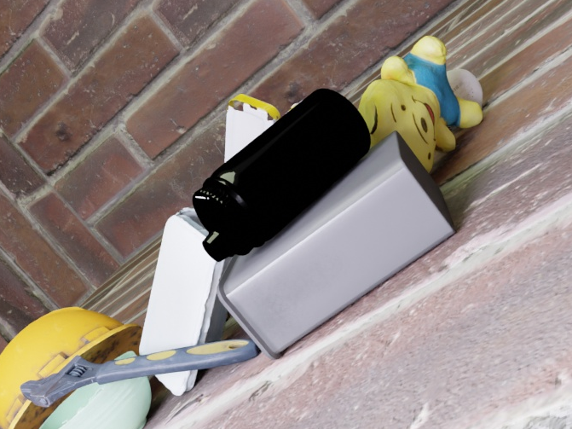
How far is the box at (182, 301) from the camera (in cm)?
93.4
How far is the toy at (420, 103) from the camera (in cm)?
96.5
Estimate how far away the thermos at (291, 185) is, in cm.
78.1
